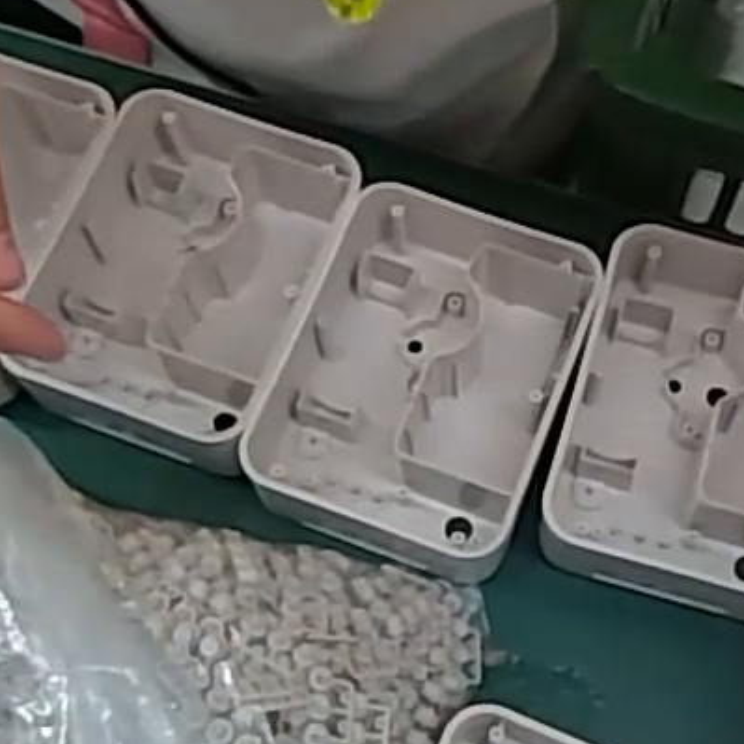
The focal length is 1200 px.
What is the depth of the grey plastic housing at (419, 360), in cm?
44.9
